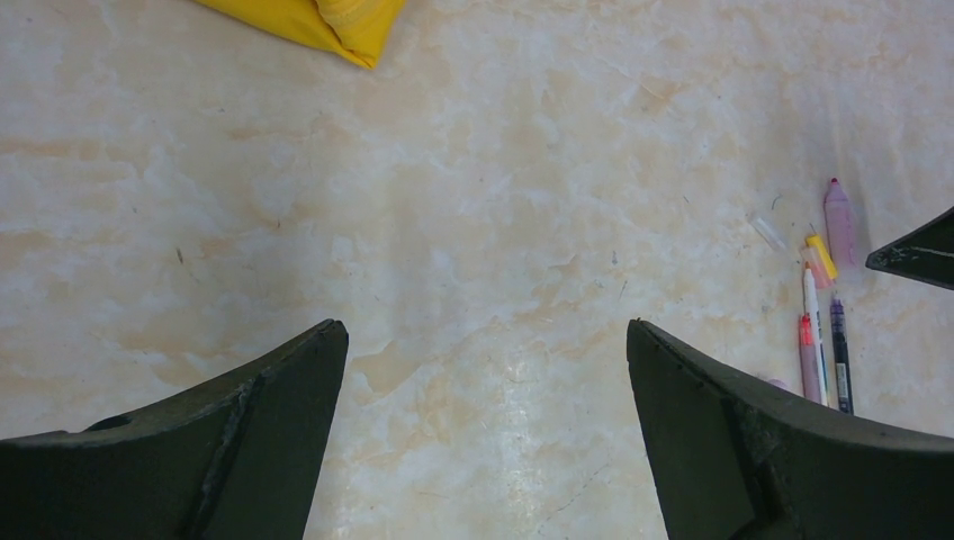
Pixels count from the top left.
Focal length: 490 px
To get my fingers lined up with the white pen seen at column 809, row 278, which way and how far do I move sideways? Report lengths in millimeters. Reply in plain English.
Measured sideways from the fingers, the position of the white pen seen at column 809, row 278 is 285 millimeters right.

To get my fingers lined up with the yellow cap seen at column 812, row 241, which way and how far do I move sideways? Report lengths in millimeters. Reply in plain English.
Measured sideways from the fingers, the position of the yellow cap seen at column 812, row 241 is 298 millimeters right.

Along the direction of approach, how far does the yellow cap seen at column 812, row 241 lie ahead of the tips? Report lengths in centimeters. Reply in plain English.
Counting only the direction the gripper points, the yellow cap seen at column 812, row 241 is ahead of the jaw tips by 22.2 centimeters.

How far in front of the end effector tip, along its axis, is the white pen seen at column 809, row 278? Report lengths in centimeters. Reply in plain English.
Along where the gripper points, the separation between its tips and the white pen seen at column 809, row 278 is 18.7 centimeters.

